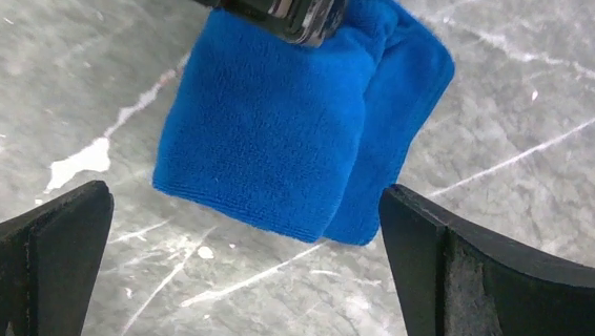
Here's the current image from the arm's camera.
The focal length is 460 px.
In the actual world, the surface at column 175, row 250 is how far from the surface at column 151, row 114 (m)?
0.076 m
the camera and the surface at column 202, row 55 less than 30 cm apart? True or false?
true
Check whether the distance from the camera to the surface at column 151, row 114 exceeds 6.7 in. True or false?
true
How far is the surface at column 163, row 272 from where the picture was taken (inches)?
9.9 in
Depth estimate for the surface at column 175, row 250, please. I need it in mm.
251 mm
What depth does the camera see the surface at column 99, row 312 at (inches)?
9.7 in
